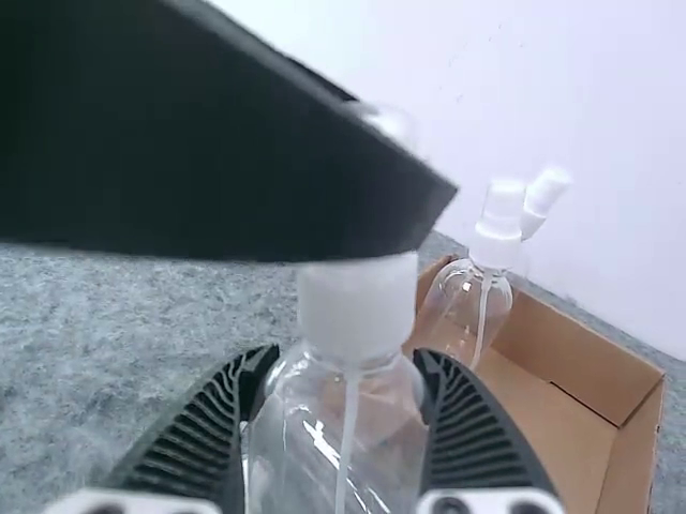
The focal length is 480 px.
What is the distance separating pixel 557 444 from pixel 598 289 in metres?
0.197

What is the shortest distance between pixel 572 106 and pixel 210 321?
0.338 metres

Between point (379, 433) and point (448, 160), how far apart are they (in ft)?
1.335

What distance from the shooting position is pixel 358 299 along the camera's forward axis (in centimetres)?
9.7

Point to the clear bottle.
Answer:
[322, 439]

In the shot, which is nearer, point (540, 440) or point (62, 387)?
point (62, 387)

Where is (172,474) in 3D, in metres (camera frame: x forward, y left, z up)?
(0.081, 0.030, -0.037)

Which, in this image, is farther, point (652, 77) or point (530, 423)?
point (652, 77)

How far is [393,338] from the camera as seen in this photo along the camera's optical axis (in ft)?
0.342

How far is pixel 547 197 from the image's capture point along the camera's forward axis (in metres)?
0.267

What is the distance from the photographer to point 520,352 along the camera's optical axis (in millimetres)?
351

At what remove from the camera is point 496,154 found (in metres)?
0.453

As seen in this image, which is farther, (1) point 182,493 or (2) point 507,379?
(2) point 507,379

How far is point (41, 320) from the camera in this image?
27.1 cm

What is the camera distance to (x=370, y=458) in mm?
105

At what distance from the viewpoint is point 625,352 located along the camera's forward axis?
1.016 feet

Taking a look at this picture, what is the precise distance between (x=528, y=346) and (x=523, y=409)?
0.150 feet

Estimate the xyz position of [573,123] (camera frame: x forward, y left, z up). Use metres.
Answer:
(0.413, -0.188, 0.114)
